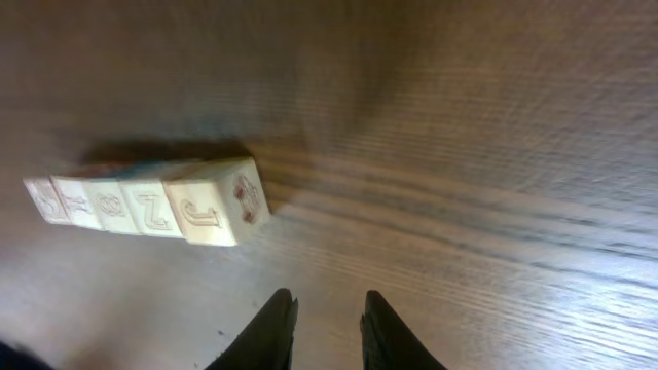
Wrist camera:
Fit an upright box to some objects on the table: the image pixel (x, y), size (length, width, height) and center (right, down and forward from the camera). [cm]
1. wooden letter block: [222, 202], [3.3, 2.9, 3.0], [-4.9, 0.6, 15.5] cm

